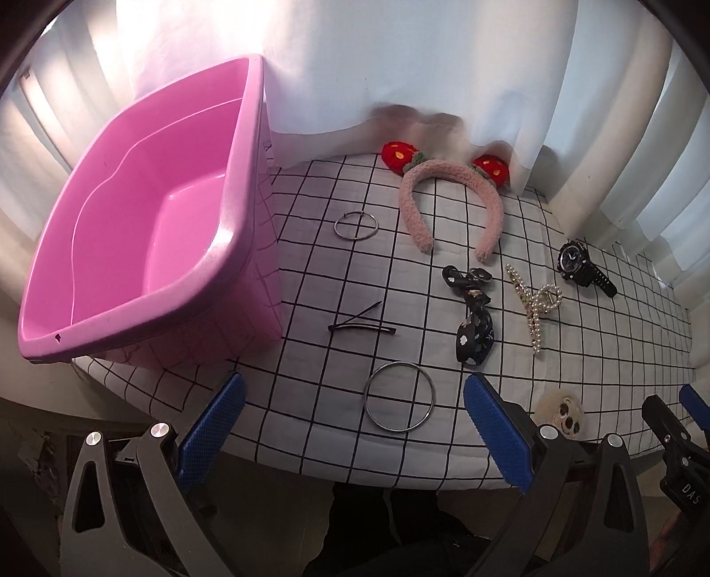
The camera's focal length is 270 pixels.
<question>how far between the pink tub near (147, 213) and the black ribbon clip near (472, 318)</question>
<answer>~47.0 centimeters.</answer>
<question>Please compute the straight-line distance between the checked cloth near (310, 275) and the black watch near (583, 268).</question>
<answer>~35.3 centimeters.</answer>
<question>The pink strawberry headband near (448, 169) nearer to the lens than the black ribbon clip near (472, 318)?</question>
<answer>Nope.</answer>
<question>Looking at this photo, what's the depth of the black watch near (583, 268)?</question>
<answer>~26.3 centimeters.</answer>
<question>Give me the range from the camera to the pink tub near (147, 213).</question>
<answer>~31.5 centimeters.</answer>
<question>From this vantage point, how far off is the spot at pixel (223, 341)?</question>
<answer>~21.9 centimeters.</answer>
